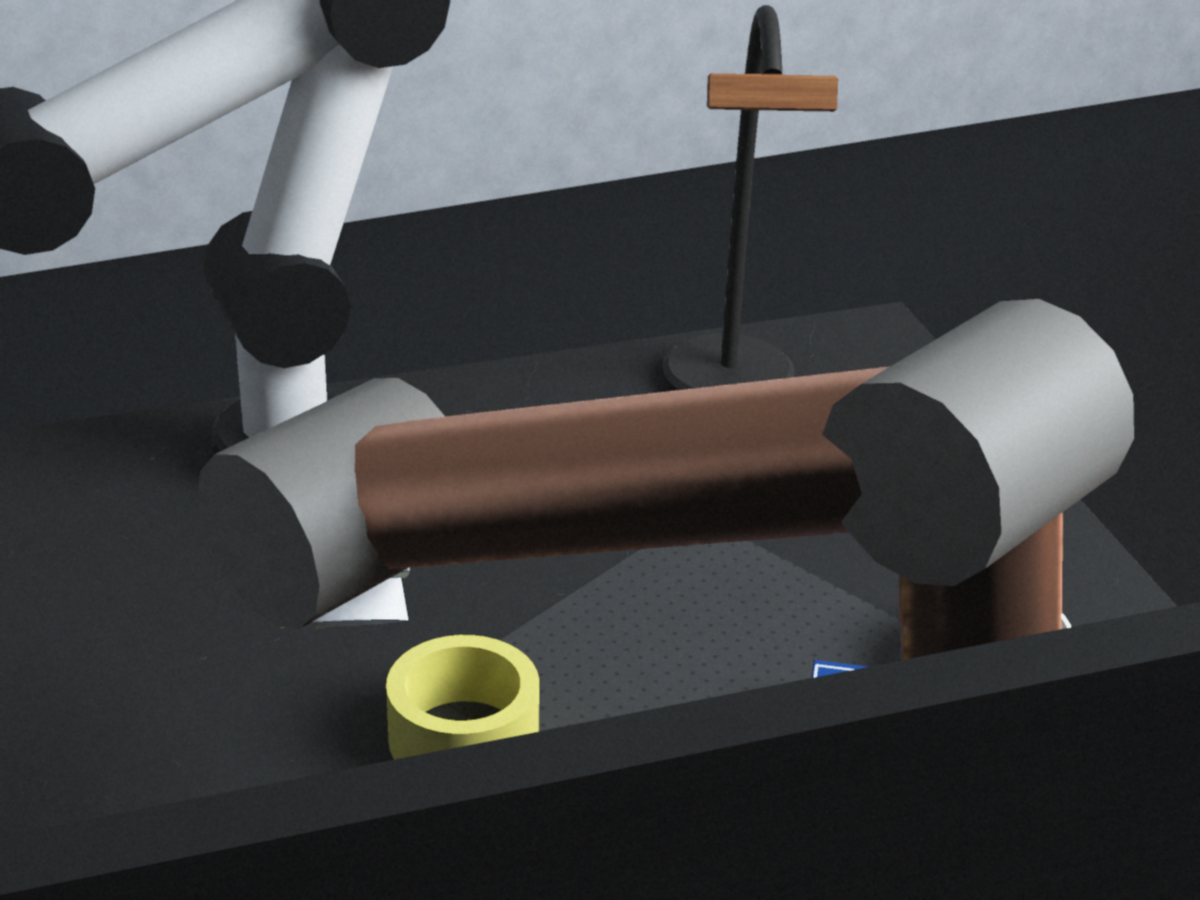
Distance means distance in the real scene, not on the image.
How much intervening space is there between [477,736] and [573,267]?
2.527 m

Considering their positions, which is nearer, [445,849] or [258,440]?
[445,849]

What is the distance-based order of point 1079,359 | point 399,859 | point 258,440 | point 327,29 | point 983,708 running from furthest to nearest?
point 327,29 → point 258,440 → point 1079,359 → point 983,708 → point 399,859

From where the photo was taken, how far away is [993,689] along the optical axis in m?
0.563

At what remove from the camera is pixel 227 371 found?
343.8 cm

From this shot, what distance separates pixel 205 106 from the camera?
144.1 centimetres

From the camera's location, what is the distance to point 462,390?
1742mm

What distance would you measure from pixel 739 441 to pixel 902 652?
0.119 metres

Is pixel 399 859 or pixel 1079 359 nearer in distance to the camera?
pixel 399 859

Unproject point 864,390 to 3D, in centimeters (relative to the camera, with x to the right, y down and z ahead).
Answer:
(10.1, -2.3, 77.9)

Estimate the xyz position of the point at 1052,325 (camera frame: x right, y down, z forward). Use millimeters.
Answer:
(178, -49, 804)

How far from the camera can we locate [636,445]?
2.748ft

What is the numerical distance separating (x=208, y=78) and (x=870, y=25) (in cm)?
288.6

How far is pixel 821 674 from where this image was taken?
1.382m

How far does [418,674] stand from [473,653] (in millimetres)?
40

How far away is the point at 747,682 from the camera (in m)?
1.427

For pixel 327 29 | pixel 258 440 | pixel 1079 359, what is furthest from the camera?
pixel 327 29

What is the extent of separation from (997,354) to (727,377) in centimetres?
95.4

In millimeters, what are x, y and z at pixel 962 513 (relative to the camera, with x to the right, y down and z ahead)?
(136, 24, 768)

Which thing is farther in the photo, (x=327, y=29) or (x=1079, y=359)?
(x=327, y=29)

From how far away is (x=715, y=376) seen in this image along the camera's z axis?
173.7 centimetres

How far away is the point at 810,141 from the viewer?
4.225m

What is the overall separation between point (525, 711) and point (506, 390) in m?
0.477
